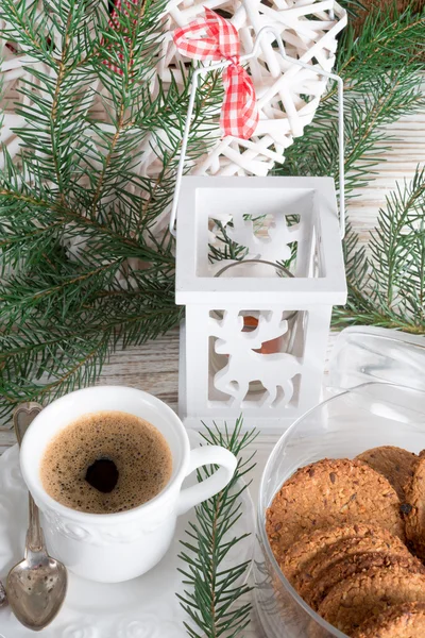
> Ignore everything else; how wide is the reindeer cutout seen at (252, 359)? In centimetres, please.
The span of the reindeer cutout seen at (252, 359) from edge to edge is 4.8 cm.
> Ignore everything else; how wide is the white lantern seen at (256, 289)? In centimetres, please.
The span of the white lantern seen at (256, 289) from edge to edge is 9.4 cm.
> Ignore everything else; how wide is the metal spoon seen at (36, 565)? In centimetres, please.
The span of the metal spoon seen at (36, 565) from edge to edge is 2.3 cm.
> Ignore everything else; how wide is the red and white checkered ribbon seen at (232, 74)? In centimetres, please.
The span of the red and white checkered ribbon seen at (232, 74) from edge to edge is 2.6 cm.
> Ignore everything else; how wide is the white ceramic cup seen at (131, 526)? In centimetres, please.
The span of the white ceramic cup seen at (131, 526) from edge to edge is 8.4 cm.
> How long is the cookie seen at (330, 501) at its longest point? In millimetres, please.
Judging from the image, the cookie seen at (330, 501) is about 62 mm long.
